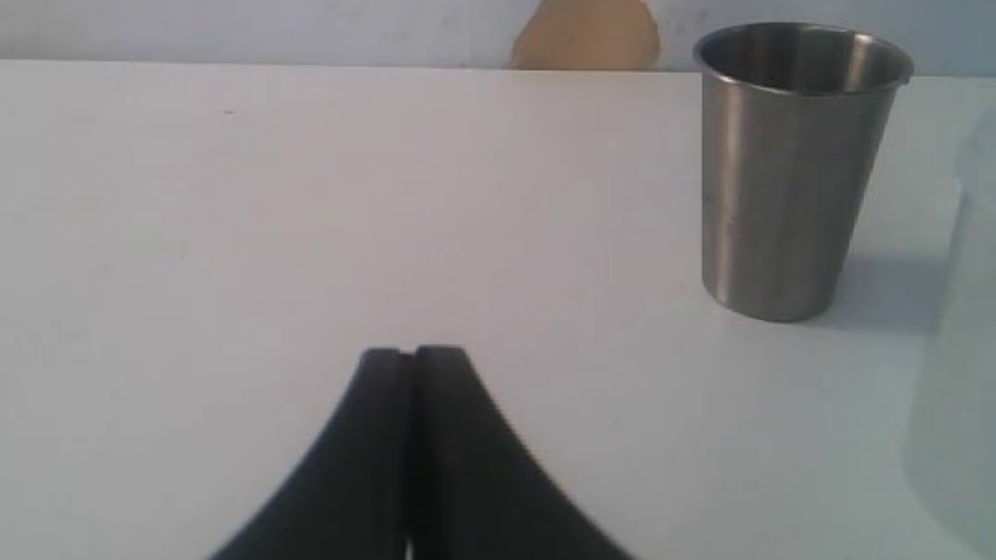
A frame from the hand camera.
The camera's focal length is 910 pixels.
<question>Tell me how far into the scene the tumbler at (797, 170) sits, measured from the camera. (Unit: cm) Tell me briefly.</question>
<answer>From the viewpoint of this photo, the tumbler at (797, 170) is 38.2 cm away.</answer>
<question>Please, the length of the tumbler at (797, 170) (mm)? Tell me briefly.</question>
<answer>The longest side of the tumbler at (797, 170) is approximately 136 mm.</answer>
